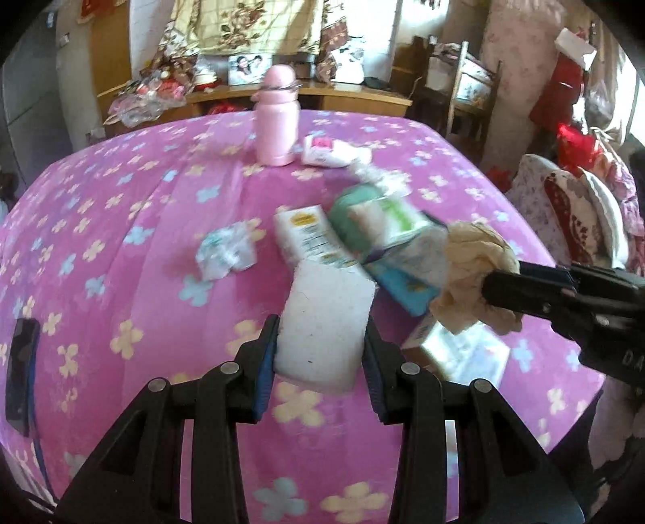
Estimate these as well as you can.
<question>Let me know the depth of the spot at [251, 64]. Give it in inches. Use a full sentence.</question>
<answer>The range from the camera to the spot at [251, 64] is 41.5in.</answer>
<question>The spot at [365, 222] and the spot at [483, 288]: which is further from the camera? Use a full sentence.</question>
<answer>As for the spot at [365, 222] and the spot at [483, 288], the farther away is the spot at [365, 222].</answer>
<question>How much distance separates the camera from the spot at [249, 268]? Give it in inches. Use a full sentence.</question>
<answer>The depth of the spot at [249, 268] is 9.7in.</answer>
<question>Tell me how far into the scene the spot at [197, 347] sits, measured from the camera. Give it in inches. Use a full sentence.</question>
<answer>Judging by eye, the spot at [197, 347] is 7.3in from the camera.</answer>
